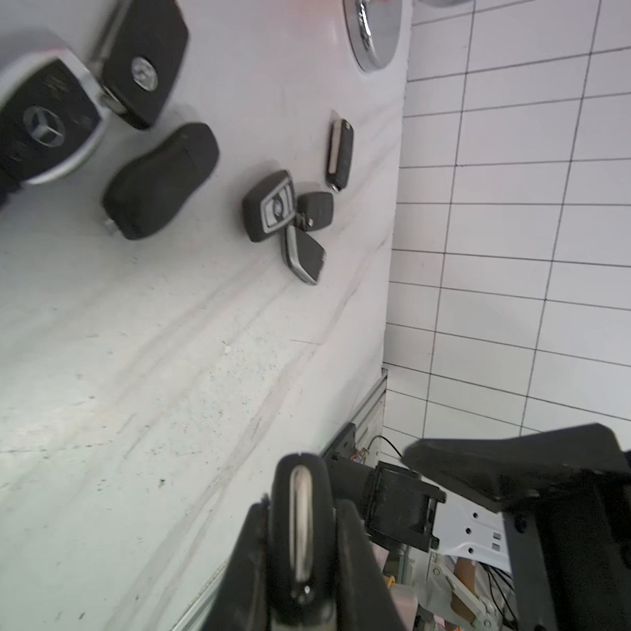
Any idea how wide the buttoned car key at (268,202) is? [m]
0.040 meters.

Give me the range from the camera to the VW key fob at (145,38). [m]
0.166 meters.

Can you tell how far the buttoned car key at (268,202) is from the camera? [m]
0.269 meters.

